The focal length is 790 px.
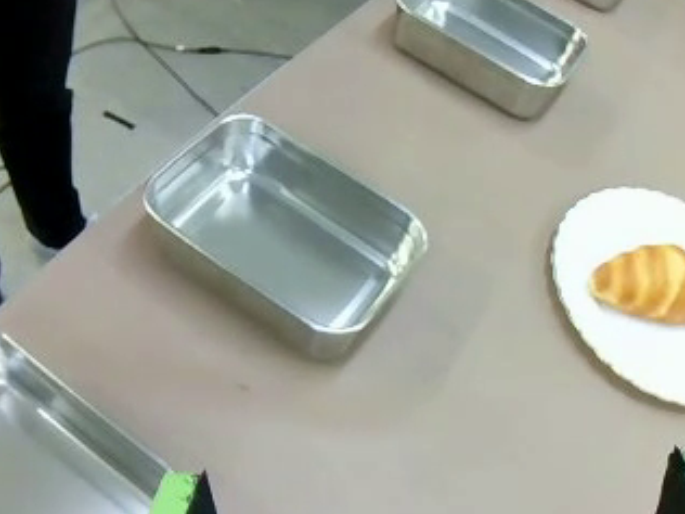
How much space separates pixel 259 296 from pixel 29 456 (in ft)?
0.60

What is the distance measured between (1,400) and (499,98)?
517 millimetres

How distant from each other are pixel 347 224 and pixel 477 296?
0.12 metres

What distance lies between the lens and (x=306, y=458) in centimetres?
50.3

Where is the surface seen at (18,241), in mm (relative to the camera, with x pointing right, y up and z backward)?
(-673, 34, -1540)

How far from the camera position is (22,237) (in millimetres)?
1545

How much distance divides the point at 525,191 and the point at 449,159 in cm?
7.4

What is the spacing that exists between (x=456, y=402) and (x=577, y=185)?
270 millimetres

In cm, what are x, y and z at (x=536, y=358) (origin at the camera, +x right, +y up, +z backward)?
(14.7, -7.8, -58.4)

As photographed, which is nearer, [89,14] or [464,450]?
[464,450]

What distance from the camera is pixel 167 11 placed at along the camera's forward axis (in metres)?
2.09

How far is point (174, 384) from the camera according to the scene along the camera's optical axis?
513 mm

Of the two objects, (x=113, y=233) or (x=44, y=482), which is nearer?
(x=44, y=482)

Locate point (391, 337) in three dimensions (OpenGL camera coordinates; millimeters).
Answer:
(35, -58, -572)

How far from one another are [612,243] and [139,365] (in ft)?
1.33

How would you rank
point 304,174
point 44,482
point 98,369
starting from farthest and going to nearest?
point 304,174 → point 98,369 → point 44,482

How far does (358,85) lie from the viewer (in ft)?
2.38

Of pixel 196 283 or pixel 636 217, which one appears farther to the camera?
pixel 636 217

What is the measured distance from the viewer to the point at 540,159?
0.72 m

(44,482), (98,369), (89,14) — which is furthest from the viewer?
(89,14)

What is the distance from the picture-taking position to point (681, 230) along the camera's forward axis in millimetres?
683

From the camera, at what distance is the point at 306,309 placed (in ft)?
1.83

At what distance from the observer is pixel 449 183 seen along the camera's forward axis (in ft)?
2.22
